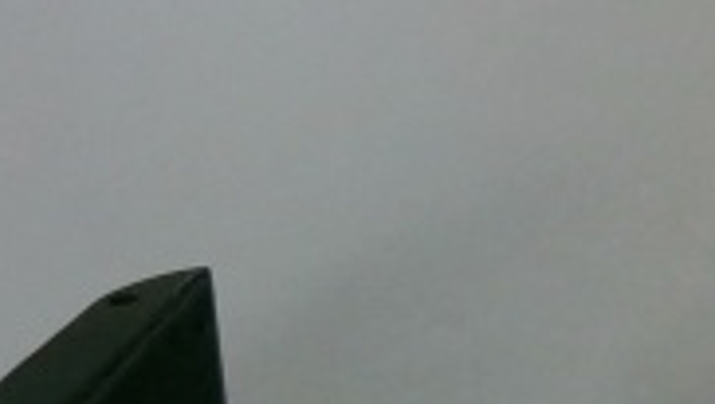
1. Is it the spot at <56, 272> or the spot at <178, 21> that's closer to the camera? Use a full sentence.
Checking the spot at <56, 272> against the spot at <178, 21>, the one with less depth is the spot at <56, 272>.
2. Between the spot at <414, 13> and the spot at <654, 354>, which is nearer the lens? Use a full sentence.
Comparing the spot at <654, 354> with the spot at <414, 13>, the nearer to the camera is the spot at <654, 354>.
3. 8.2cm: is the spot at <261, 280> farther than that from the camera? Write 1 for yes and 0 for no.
1
